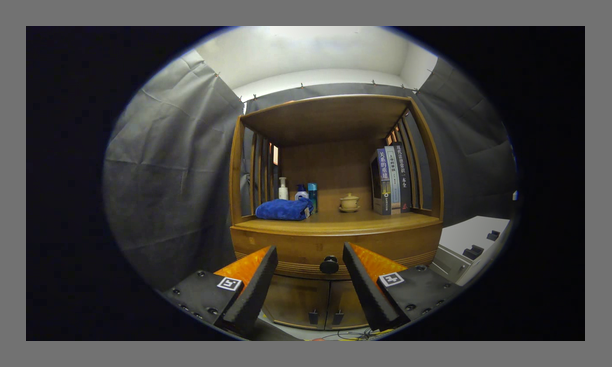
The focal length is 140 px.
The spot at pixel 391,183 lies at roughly 42.5cm from the camera.
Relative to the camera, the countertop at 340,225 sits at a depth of 34.0cm.
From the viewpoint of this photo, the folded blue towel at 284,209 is 44.2cm away.
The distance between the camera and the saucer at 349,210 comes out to 54.4cm.
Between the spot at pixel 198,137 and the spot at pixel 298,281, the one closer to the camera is the spot at pixel 298,281.
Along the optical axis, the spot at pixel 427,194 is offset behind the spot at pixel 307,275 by 37.2cm.
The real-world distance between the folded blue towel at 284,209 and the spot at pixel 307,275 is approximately 24.3cm.
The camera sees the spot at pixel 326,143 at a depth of 71.8cm.
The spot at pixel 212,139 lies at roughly 81.5cm from the camera.
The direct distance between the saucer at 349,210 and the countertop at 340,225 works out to 21.9cm.
